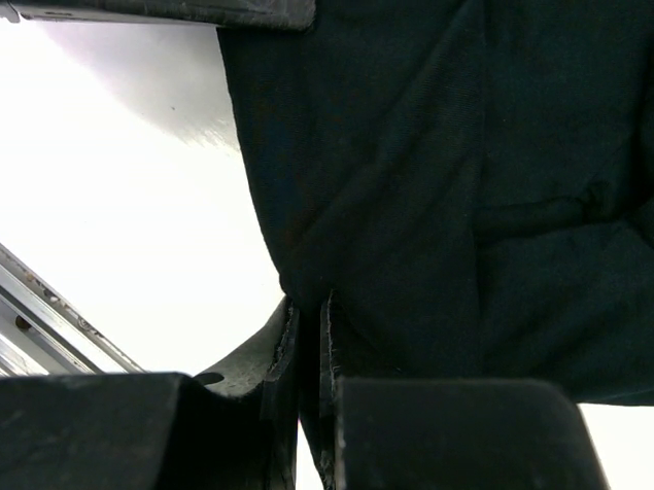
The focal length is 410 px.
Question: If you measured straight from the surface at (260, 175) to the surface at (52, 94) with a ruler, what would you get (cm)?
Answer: 11.3

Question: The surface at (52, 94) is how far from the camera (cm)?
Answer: 18.5

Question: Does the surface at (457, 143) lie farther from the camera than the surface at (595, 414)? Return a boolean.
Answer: False

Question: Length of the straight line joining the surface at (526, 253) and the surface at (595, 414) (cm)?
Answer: 8.6

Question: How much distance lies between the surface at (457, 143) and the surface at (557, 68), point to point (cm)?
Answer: 4.9

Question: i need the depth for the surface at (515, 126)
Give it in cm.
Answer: 16.6

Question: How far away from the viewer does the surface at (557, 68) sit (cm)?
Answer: 15.9

